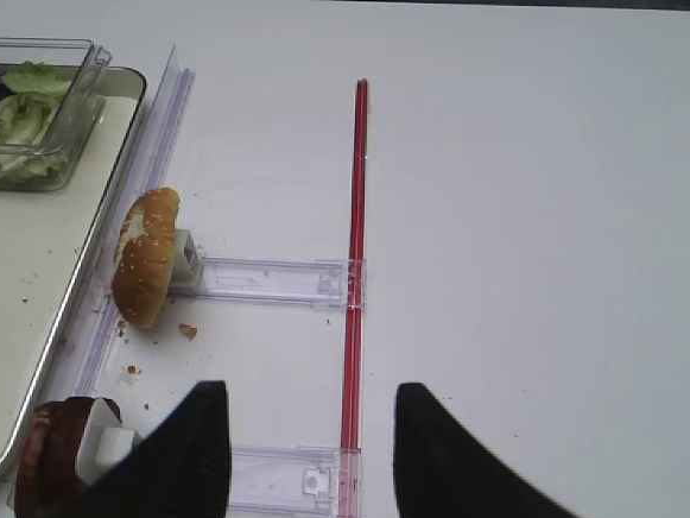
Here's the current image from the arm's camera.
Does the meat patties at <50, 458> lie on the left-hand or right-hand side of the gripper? Confirmed: left.
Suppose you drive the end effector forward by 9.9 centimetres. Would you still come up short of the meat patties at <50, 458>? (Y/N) Y.
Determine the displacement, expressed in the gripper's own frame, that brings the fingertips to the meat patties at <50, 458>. You'd move 12.5 centimetres left, 11.5 centimetres down and 13.0 centimetres forward.
